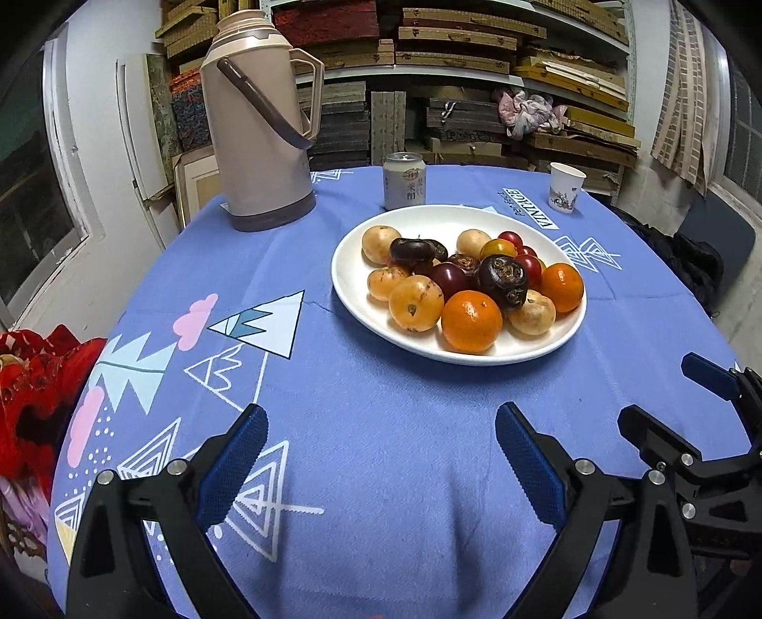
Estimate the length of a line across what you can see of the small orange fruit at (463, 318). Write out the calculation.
Real size ≈ 4.6 cm
Edges: (443, 308), (498, 335)
Size in the image = √((498 - 443)² + (335 - 308)²) = 61 px
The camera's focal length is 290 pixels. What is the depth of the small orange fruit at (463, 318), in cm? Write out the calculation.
Depth = focal length · real size / size in the image = 290 · 4.6 / 61 = 21.9 cm
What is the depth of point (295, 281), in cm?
32.0
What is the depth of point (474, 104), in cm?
103.5
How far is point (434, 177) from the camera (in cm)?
55.1
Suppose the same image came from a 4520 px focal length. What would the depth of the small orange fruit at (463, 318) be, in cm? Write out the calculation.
Depth = focal length · real size / size in the image = 4520 · 4.6 / 61 = 340.9 cm
